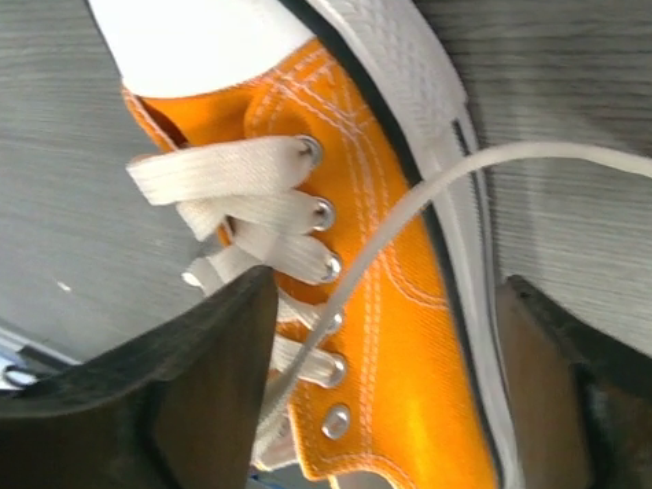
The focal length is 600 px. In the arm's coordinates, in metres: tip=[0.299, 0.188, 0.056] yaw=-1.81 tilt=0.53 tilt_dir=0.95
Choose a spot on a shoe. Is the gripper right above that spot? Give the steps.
Shoe: pixel (294, 96)
Going straight down, the gripper lands at: (402, 257)
Error right in the image ≈ -0.024 m
Error up in the image ≈ 0.044 m
Image right, in the arm's axes = (cos(yaw), sin(yaw)) = (cos(-1.81), sin(-1.81)) = (-0.237, -0.972)
Image up, in the arm's axes = (-sin(yaw), cos(yaw)) = (0.972, -0.237)
Move = error right · image right + error up · image up = -0.024 · (-0.237, -0.972) + 0.044 · (0.972, -0.237) = (0.048, 0.013) m
New position = tip + move = (0.299, 0.188) + (0.048, 0.013) = (0.347, 0.201) m
Distance to move = √(0.048² + 0.013²) = 0.050 m
Lined up (within 0.02 m)? 0.050 ≥ 0.02, so no
